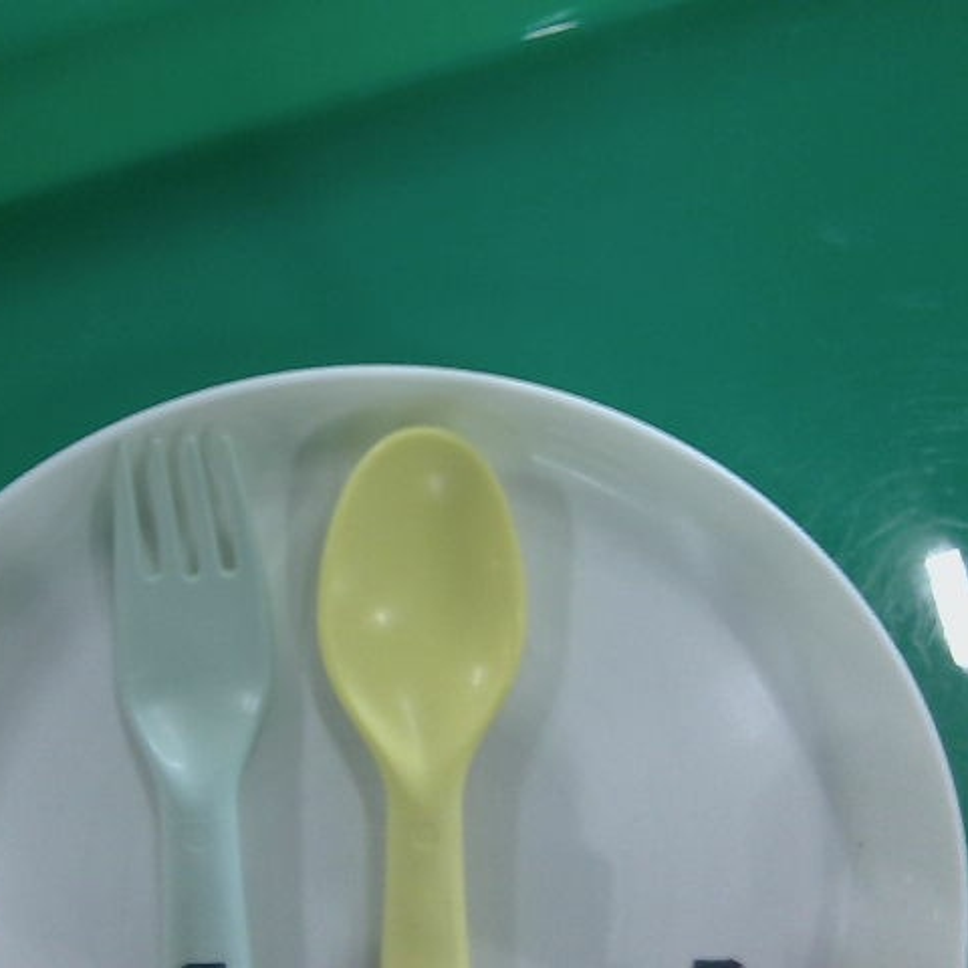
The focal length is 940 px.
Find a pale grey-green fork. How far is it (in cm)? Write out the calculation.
Pixel: (196, 644)
Endpoints: (118, 699), (267, 697)
Span in the image = √((267 − 118)² + (699 − 697)²) = 149 px
Physical span ≈ 2.5 cm
Distance = focal length × physical span / span in the image = 940 × 2.5 / 149 = 15.8 cm
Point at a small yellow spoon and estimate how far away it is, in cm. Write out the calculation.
Pixel: (424, 603)
Endpoints: (337, 697), (505, 697)
Span in the image = 505 − 337 = 168 px
Physical span ≈ 2.7 cm
Distance = focal length × physical span / span in the image = 940 × 2.7 / 168 = 15.1 cm
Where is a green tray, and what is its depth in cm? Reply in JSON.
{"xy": [656, 243], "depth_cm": 16.4}
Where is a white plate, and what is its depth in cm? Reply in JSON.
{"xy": [696, 704], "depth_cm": 15.9}
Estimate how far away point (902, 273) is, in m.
0.165
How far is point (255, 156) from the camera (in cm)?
16.2
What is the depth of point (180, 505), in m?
0.153
